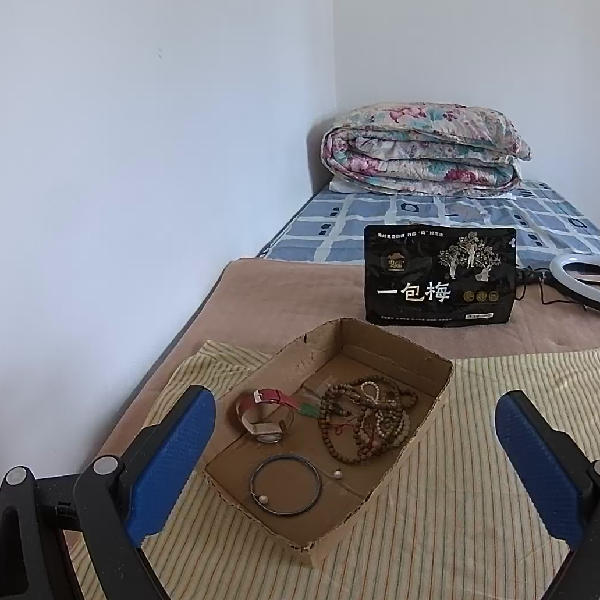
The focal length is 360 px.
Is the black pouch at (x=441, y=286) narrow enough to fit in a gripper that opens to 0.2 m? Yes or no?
Yes.
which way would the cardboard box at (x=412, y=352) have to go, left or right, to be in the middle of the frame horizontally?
left
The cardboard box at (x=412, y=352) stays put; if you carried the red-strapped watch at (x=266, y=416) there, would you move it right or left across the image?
right
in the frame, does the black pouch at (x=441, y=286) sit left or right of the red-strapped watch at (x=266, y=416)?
right
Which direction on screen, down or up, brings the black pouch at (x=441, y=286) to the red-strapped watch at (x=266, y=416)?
down
